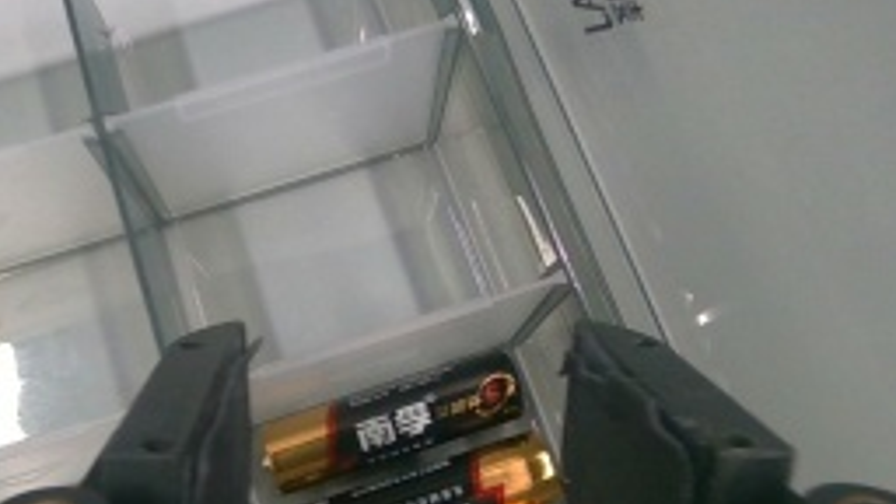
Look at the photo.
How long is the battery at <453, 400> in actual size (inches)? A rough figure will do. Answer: Probably 2 inches.
